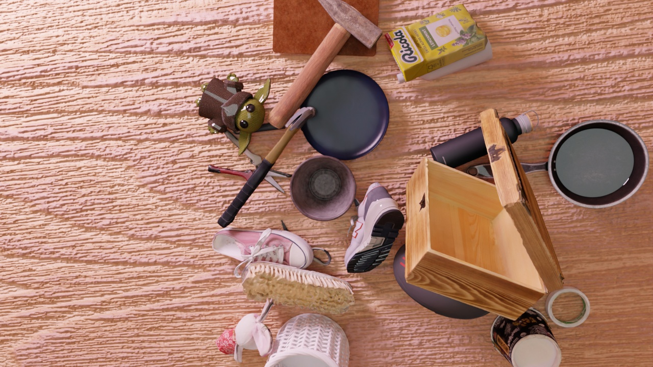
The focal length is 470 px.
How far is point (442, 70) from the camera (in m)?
0.967
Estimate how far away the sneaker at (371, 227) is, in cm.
104.1
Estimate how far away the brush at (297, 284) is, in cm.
104.9
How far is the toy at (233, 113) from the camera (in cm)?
102.5
